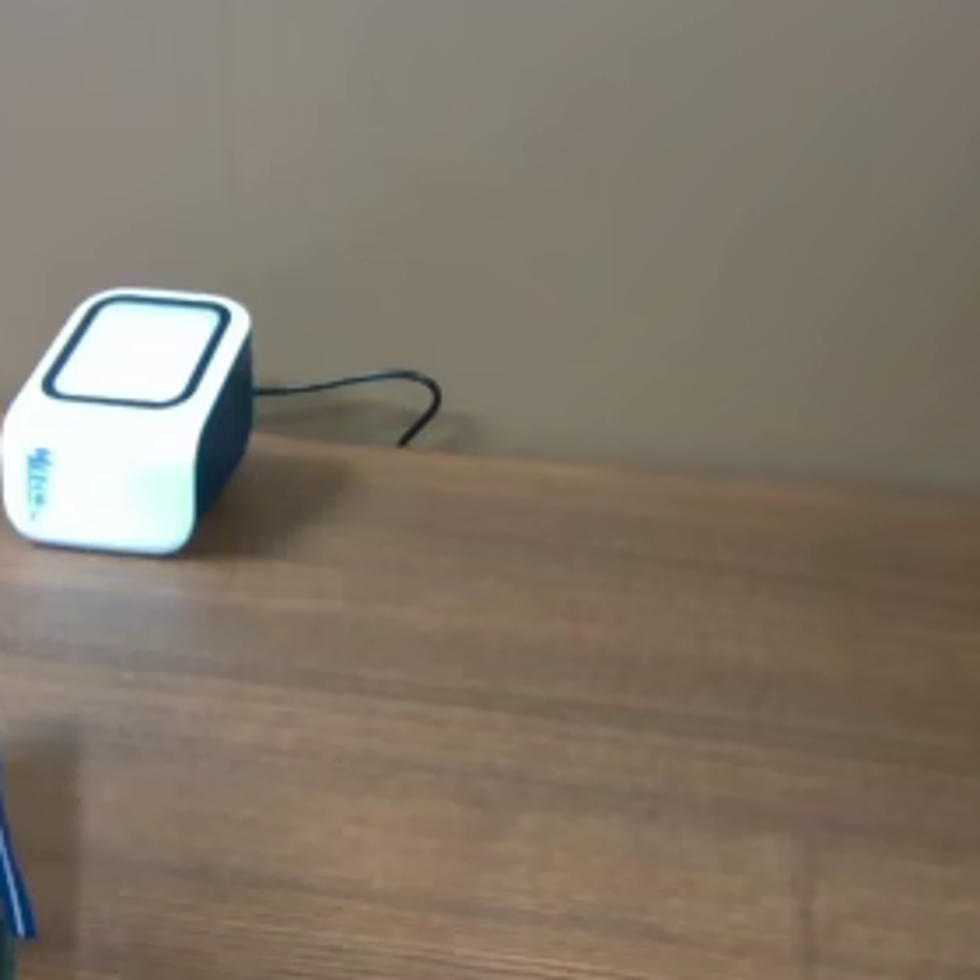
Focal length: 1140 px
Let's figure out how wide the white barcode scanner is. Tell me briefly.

The real width of the white barcode scanner is roughly 107 millimeters.

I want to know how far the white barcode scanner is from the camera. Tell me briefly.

The white barcode scanner has a depth from the camera of 493 millimeters.

